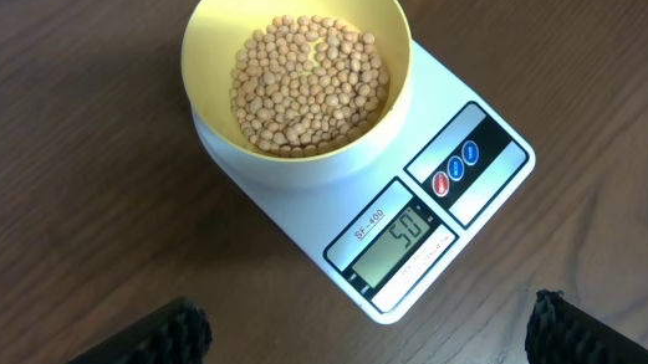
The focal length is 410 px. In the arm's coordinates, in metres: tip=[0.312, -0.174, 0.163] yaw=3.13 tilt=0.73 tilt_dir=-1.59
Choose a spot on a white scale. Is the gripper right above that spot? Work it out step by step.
White scale: at (401, 215)
Going straight down, the gripper lands at: (367, 304)
Gap right in the picture ≈ 0.021 m
Gap up in the picture ≈ 0.053 m
Picture right, in the arm's axes = (cos(yaw), sin(yaw)) = (cos(3.13), sin(3.13)) = (-1.000, 0.012)
Picture up, in the arm's axes = (-sin(yaw), cos(yaw)) = (-0.012, -1.000)
Move = gap right · picture right + gap up · picture up = 0.021 · (-1.000, 0.012) + 0.053 · (-0.012, -1.000) = (-0.022, -0.053) m
New position = tip + move = (0.312, -0.174) + (-0.022, -0.053) = (0.290, -0.227) m
Distance to move = √((-0.022)² + (-0.053)²) = 0.057 m
Lined up (within 0.02 m)? 0.057 ≥ 0.02, so no
